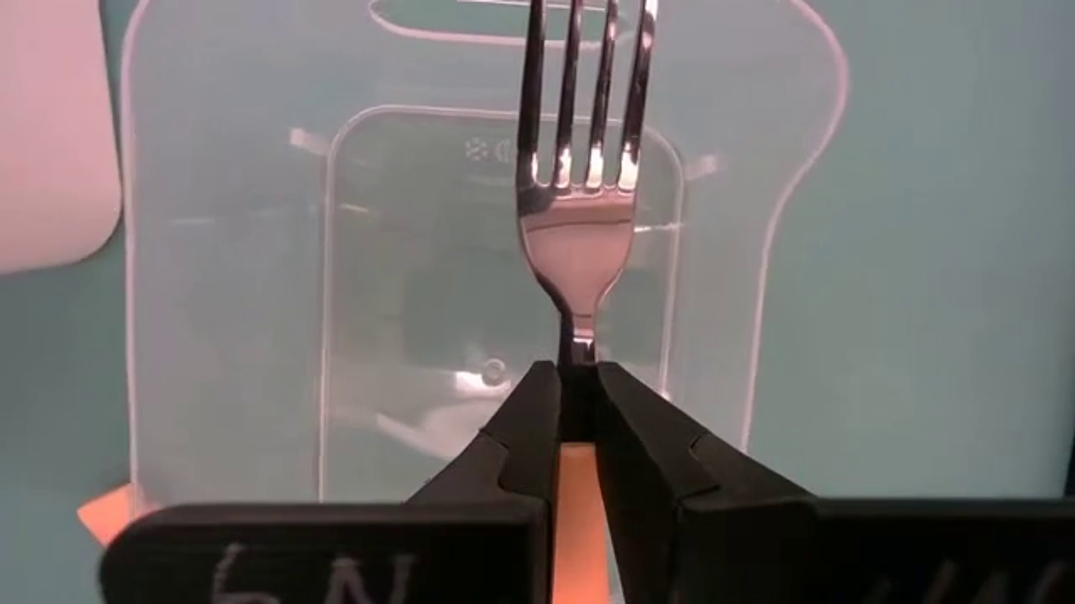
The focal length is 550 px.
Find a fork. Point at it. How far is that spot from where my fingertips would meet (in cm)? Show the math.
Where the fingertips would meet: at (588, 391), depth ≈ 10.9 cm
Fork: at (576, 215), depth ≈ 10.7 cm
Ahead = object depth − fingertip depth = 10.7 − 10.9 = -0.2 cm
Right of the fingertips ≈ -0.2 cm
Down from the fingertips ≈ -3.5 cm
Distance = √(ahead² + right² + down²) = √((-0.2)² + (-0.2)² + (-3.5)²) = 3.5 cm
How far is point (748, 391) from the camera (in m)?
0.19
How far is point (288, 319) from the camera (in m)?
0.19
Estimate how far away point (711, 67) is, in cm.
18.2
